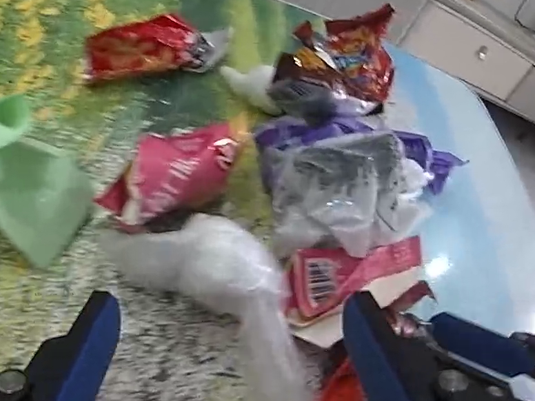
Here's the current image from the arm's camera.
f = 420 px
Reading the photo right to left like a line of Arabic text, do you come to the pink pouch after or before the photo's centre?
After.
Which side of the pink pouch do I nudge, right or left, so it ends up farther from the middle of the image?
Right.
